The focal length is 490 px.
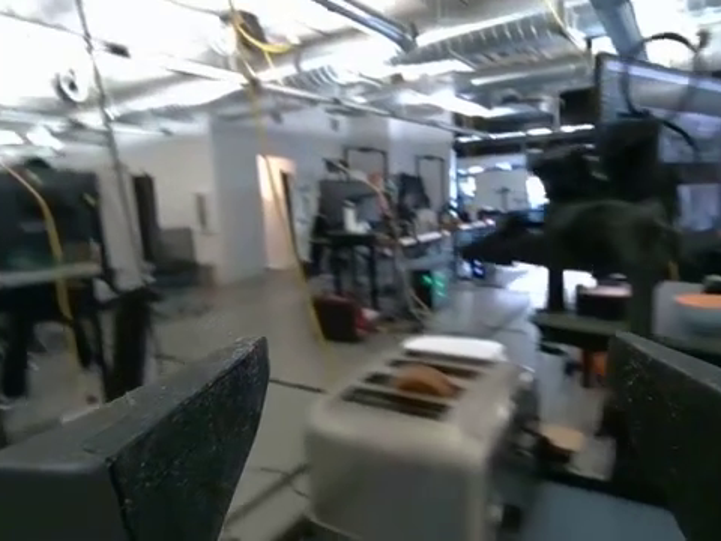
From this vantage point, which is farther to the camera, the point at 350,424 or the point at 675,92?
the point at 675,92

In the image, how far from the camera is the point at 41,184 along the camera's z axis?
109.17 inches

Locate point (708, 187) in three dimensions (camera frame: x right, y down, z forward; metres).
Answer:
(0.911, -0.219, 1.193)

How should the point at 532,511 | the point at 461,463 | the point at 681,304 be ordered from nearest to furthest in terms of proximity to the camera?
1. the point at 461,463
2. the point at 532,511
3. the point at 681,304

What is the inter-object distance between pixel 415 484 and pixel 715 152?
1210 mm

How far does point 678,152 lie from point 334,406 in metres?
1.016

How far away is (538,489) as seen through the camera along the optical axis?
28.55 inches

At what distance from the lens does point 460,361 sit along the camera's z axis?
0.736m

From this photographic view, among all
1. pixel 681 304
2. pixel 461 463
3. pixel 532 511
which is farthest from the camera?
pixel 681 304

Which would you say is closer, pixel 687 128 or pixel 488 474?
pixel 488 474

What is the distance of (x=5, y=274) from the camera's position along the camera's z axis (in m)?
2.702

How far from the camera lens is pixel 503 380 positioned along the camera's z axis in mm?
658

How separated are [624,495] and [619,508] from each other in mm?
39

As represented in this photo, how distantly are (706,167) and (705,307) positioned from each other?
457mm

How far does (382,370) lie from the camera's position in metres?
0.717

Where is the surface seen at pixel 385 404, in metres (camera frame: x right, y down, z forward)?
(0.032, 0.169, 0.610)

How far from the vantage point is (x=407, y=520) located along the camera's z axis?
0.557m

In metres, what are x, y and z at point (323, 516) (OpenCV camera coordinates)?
(-0.047, 0.320, 0.634)

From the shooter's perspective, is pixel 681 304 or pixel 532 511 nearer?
pixel 532 511

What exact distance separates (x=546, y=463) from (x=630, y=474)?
0.417 ft

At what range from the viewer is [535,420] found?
27.64 inches

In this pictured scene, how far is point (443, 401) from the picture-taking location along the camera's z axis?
1.981 ft
